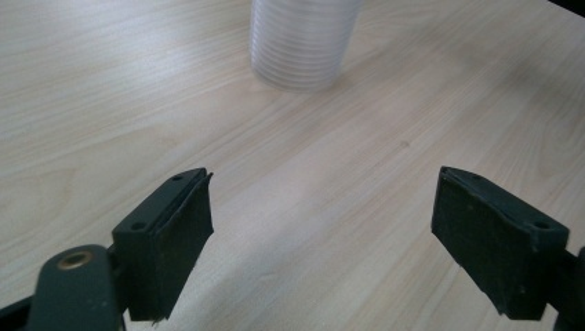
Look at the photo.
- In terms of distance from the camera, does the point at (291, 302) exceed the point at (178, 218)?
- yep
- I'm trying to figure out if the point at (309, 40) or the point at (512, 264) is closer to the camera. Which? Tell me briefly.
- Going with the point at (512, 264).
- Looking at this photo, what's the depth of the point at (276, 311)? Tell me briefly.
- Depth: 13.3 cm.
